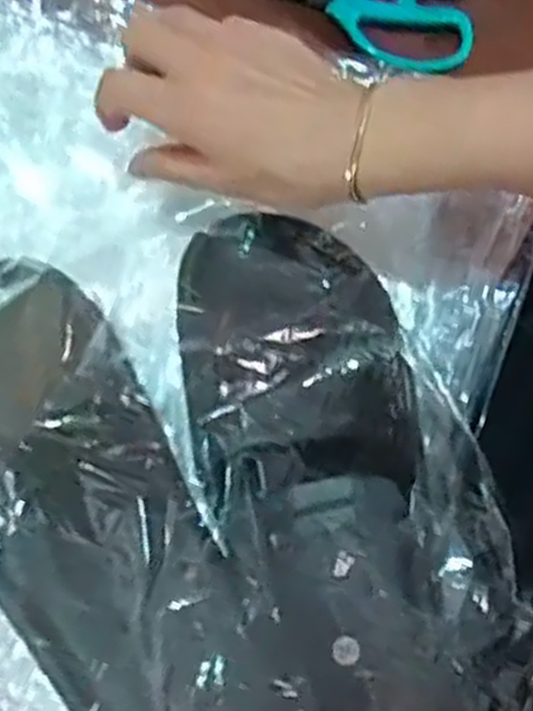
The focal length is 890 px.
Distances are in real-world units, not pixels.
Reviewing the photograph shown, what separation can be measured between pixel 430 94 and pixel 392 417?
142mm

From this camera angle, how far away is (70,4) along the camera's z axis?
0.480 m

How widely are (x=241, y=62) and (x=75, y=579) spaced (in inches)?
9.46

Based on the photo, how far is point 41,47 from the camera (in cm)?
48.6

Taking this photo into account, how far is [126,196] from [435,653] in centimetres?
28.1

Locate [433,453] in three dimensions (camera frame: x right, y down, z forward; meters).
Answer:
(0.077, 0.045, 0.403)

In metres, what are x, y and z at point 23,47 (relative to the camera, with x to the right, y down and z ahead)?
(-0.126, -0.162, 0.488)

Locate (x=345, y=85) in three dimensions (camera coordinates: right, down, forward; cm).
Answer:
(3.7, -12.3, 40.5)

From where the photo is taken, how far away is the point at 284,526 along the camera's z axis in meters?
0.430

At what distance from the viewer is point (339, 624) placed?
425 mm

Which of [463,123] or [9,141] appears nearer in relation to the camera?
[463,123]

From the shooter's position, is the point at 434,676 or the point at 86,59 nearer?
the point at 434,676

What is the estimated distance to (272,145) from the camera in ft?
1.308

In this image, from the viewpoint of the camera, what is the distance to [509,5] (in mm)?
514

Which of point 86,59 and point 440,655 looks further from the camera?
point 86,59

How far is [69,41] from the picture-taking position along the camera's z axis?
48.1 centimetres

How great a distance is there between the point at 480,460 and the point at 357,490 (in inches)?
2.41

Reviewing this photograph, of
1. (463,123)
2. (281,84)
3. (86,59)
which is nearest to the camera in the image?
(463,123)

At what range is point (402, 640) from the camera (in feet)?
1.385

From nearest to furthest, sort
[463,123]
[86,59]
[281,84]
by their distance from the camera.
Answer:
[463,123] → [281,84] → [86,59]

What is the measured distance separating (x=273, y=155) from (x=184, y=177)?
0.057 metres

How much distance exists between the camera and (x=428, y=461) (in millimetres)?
403

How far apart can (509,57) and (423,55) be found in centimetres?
5.8
